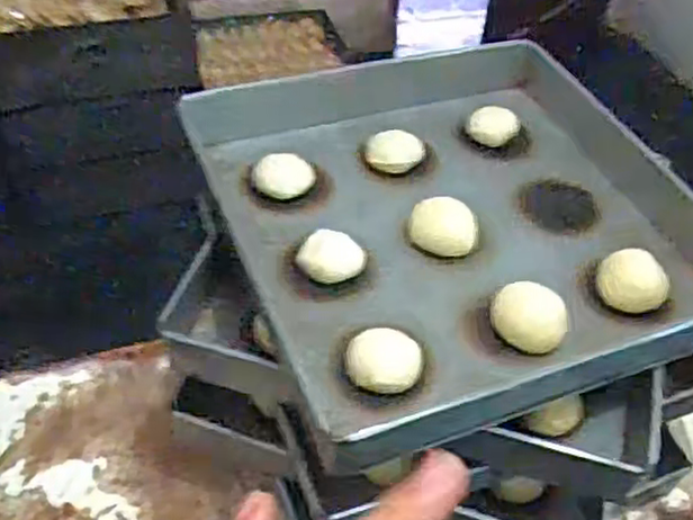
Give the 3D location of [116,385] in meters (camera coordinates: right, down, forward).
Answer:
(-0.262, 0.143, 0.911)

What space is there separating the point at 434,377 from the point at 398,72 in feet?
1.223

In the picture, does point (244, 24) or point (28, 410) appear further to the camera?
point (244, 24)

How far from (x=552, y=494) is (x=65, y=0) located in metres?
1.852

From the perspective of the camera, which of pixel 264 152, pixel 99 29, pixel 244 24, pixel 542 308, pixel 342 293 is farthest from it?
pixel 244 24

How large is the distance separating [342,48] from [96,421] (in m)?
2.103

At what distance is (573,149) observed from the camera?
2.855 ft

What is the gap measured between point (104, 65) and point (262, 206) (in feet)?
5.152

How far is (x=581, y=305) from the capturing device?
2.301ft

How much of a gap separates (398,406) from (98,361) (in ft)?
1.500

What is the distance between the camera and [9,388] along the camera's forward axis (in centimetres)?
89.7

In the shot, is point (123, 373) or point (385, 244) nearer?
point (385, 244)

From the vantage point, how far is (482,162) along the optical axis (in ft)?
2.777

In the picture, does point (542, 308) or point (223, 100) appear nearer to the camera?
point (542, 308)

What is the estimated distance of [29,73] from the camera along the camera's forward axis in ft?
6.839

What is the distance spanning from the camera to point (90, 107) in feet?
7.055

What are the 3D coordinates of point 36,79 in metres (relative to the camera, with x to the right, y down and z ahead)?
(-0.806, -0.470, 2.088)

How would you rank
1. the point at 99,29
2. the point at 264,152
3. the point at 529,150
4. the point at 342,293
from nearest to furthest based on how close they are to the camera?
the point at 342,293 → the point at 264,152 → the point at 529,150 → the point at 99,29

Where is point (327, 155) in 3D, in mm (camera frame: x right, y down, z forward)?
(-19, -106, 808)

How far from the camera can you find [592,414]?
2.201 feet

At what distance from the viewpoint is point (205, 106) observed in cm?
76.8

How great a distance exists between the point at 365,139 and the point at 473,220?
16.6 cm

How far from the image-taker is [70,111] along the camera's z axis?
6.986 feet
